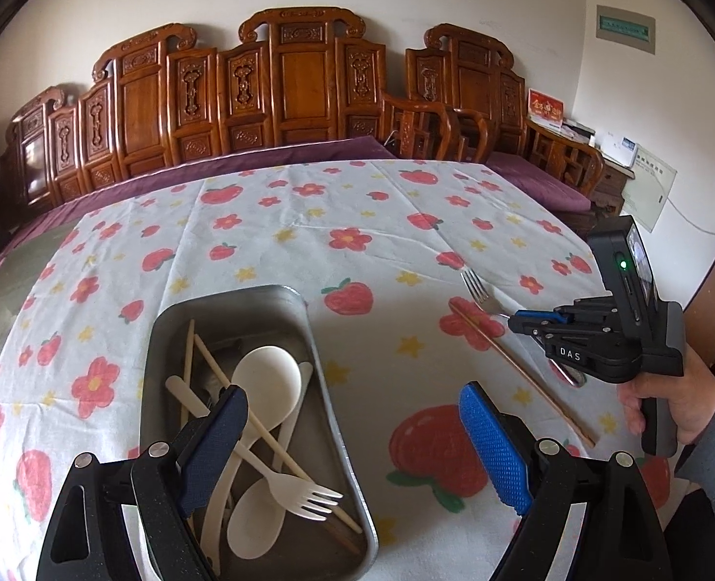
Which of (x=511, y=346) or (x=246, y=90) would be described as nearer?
(x=511, y=346)

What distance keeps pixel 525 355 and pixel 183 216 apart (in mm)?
517

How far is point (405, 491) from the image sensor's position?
16.5 cm

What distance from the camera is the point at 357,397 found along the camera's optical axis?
0.219 m

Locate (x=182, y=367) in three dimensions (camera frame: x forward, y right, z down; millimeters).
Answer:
(219, -150, 64)

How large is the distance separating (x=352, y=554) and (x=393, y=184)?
0.539m

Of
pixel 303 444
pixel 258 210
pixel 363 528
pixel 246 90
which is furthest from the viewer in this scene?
pixel 246 90

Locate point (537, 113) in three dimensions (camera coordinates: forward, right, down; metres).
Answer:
(1.239, 1.008, -1.015)

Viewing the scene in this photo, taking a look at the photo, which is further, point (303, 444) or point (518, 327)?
point (518, 327)

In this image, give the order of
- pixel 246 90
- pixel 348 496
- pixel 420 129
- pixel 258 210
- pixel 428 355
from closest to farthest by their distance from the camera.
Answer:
pixel 348 496 → pixel 428 355 → pixel 258 210 → pixel 420 129 → pixel 246 90

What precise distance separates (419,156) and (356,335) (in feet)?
2.725

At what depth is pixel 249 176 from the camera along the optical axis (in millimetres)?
542

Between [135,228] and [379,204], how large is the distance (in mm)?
417

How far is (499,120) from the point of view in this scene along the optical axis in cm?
123.6

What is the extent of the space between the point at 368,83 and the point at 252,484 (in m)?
1.355

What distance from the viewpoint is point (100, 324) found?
24.9cm

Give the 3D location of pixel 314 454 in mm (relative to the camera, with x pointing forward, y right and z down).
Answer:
(183, -29, 113)

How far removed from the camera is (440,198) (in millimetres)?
496

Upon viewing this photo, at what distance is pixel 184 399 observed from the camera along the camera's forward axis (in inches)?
6.75

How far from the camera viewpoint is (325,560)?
0.416 ft

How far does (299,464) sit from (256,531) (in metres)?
0.060

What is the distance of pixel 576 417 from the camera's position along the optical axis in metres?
0.200

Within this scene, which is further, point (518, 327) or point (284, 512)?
point (518, 327)
